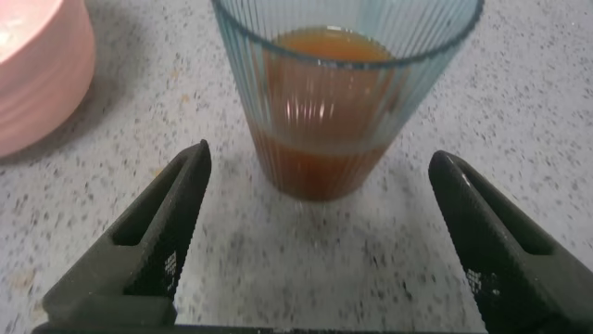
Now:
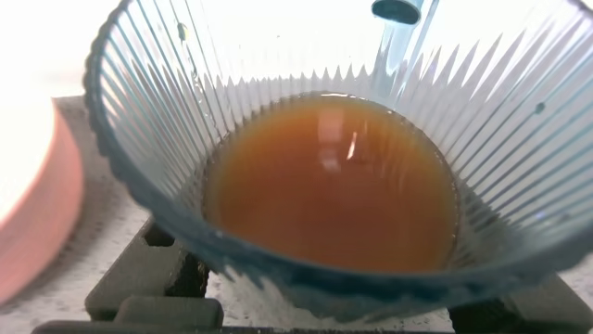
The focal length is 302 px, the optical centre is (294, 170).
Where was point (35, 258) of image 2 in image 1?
[58, 101]
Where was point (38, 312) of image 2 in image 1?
[59, 164]
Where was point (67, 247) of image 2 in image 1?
[80, 117]
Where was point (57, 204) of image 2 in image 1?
[76, 53]
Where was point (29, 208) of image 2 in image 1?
[53, 40]
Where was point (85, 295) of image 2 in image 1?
[101, 154]
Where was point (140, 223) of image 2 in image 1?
[148, 100]
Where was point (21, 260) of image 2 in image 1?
[47, 96]
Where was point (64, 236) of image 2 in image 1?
[80, 94]
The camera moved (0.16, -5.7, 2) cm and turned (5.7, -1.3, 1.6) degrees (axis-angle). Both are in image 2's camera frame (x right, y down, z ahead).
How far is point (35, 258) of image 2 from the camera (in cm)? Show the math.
Match in image 1: (58, 101)
Lens distortion: small
With the camera's turn undone = (58, 101) rotated by (-5.7, 1.3, -1.6) degrees = (71, 139)
Disparity in y = 139 - 258 = -119 px
Pixels from centre = 139 - 170 = -31 px
Depth = (focal length × move down - pixels from centre × move ahead) / disparity = (302 × (-5.7) - (-31) × 2) / (-119) = (-1721.4 - (-62)) / (-119) = -1659.4 / (-119) = 13.9 cm
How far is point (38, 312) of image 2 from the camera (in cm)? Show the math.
Match in image 1: (59, 164)
Lens distortion: small
With the camera's turn undone = (59, 164) rotated by (-5.7, 1.3, -1.6) degrees = (69, 200)
Disparity in y = 200 - 312 = -112 px
Pixels from centre = 200 - 170 = 30 px
Depth = (focal length × move down - pixels from centre × move ahead) / disparity = (302 × (-5.7) - 30 × 2) / (-112) = (-1721.4 - 60) / (-112) = -1781.4 / (-112) = 15.9 cm
